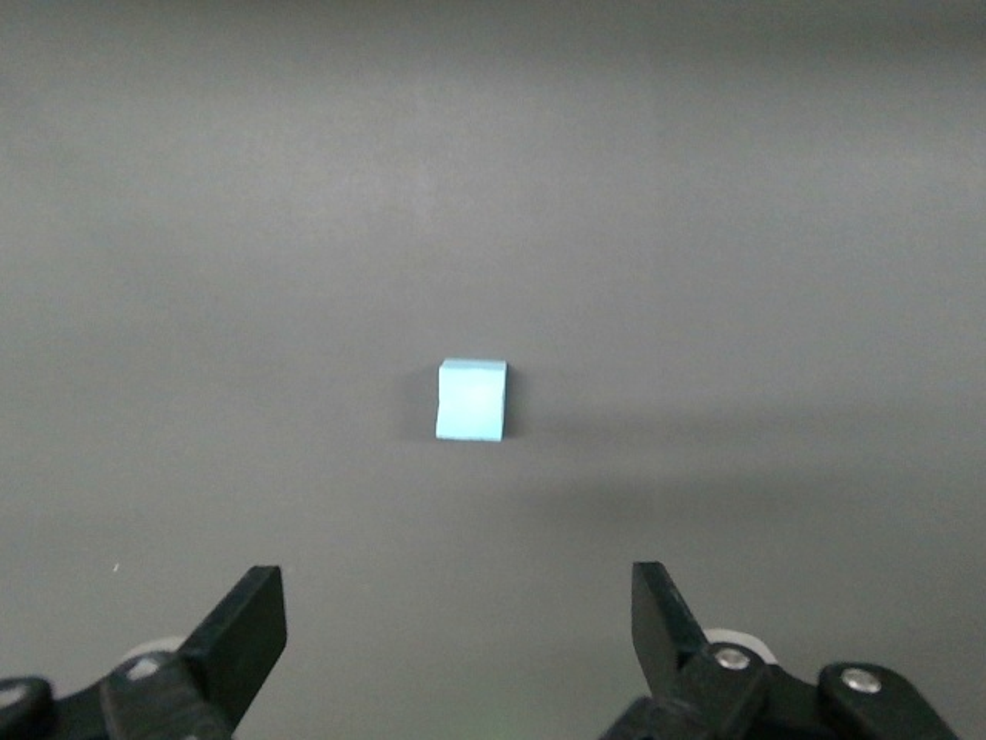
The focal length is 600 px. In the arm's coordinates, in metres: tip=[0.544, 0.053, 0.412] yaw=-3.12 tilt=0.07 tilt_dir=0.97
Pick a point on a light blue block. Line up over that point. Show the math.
Light blue block: pixel (470, 384)
Going straight down, the gripper lands at: (502, 389)
Error right in the picture: about -0.028 m
Error up in the picture: about 0.005 m
Picture right, in the arm's axes = (cos(yaw), sin(yaw)) = (cos(-3.12), sin(-3.12)) = (-1.000, -0.022)
Picture up, in the arm's axes = (-sin(yaw), cos(yaw)) = (0.022, -1.000)
Move = error right * picture right + error up * picture up = -0.028 * (-1.000, -0.022) + 0.005 * (0.022, -1.000) = (0.028, -0.004) m
New position = tip + move = (0.544, 0.053) + (0.028, -0.004) = (0.572, 0.049) m
Distance to move = sqrt(0.028^2 + (-0.004)^2) = 0.028 m
Lined up before moving (within 0.02 m)? 0.028 >= 0.02, so no
